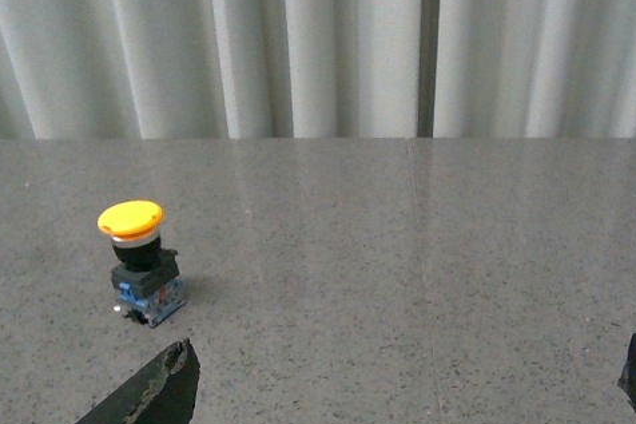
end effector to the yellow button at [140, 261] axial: 201 mm.
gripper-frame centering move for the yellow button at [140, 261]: Left 141 mm, then down 110 mm.
